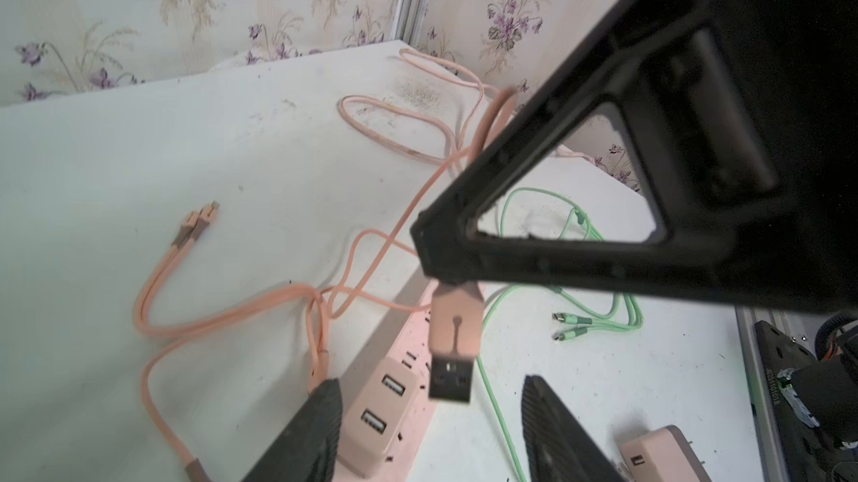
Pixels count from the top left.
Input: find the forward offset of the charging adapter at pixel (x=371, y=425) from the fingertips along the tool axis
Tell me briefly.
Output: Estimated 1.2 in.
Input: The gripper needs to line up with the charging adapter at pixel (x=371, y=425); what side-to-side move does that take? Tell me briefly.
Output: 1.2 in left.
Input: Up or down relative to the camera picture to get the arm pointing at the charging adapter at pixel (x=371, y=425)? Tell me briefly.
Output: That's a move down.
